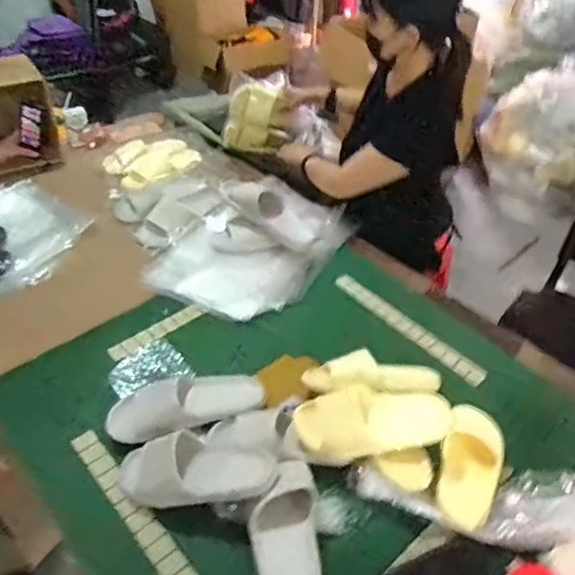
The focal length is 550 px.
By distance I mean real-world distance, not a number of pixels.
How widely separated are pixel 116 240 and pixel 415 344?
2.921 ft

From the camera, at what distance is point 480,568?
80.0 cm

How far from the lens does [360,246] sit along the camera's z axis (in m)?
1.308

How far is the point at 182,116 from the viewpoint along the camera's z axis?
1.708 meters

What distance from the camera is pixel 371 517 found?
0.864 meters

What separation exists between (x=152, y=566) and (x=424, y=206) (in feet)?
3.398

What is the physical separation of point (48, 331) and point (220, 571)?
103.9 centimetres

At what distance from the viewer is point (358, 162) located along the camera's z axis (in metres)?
1.365

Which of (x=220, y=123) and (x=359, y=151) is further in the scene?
(x=220, y=123)

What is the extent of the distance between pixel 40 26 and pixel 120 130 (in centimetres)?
102.4

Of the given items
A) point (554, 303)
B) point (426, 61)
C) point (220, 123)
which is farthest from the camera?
point (220, 123)

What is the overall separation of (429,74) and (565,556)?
999mm

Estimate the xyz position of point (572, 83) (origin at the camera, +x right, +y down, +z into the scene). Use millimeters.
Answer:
(1238, -889, 2418)

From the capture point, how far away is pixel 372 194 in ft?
4.483

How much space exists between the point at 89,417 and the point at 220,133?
0.999 metres

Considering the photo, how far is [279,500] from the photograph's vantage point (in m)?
0.826

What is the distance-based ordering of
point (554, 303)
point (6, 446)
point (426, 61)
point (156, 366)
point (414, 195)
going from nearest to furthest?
point (6, 446)
point (156, 366)
point (426, 61)
point (414, 195)
point (554, 303)

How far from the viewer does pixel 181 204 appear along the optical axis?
1.460m

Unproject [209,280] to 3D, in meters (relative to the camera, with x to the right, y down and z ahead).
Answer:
(-0.182, -0.016, 1.281)

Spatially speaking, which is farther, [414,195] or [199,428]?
[414,195]

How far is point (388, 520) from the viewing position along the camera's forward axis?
0.860 m

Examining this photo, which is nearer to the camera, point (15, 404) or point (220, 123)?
point (15, 404)

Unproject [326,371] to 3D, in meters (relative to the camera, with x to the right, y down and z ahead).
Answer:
(0.072, 0.154, 1.008)
